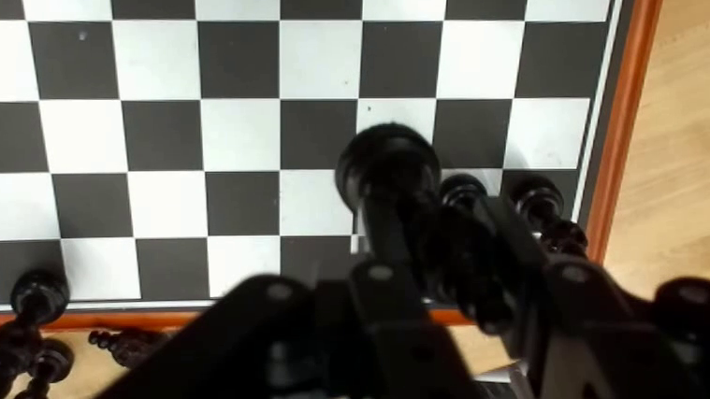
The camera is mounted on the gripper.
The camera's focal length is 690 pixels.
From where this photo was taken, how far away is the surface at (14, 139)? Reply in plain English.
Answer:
Somewhere near 13.2 inches.
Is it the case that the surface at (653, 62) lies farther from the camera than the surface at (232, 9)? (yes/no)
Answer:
Yes
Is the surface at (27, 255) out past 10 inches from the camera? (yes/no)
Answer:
Yes
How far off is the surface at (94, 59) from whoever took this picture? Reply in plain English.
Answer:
Roughly 12.7 inches.
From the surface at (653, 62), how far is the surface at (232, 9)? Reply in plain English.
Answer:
It comes to 8.7 inches.
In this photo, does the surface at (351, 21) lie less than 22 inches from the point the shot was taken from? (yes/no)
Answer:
Yes
